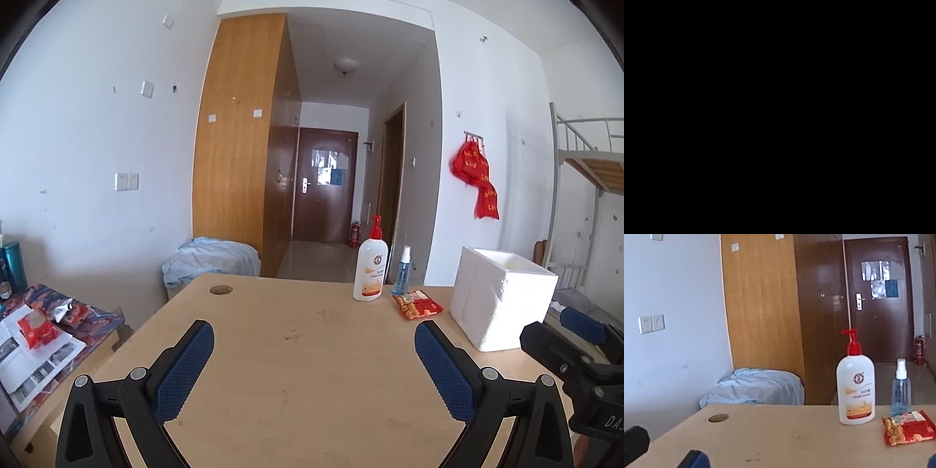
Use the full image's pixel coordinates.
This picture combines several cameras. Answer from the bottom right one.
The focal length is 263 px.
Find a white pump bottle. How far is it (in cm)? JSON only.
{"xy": [855, 390], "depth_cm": 52.3}
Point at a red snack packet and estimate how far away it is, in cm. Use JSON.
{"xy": [910, 427], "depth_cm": 46.3}
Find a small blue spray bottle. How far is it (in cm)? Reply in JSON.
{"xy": [901, 394], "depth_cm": 54.0}
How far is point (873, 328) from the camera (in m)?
4.057
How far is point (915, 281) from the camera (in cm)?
369.3
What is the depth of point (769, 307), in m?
1.774
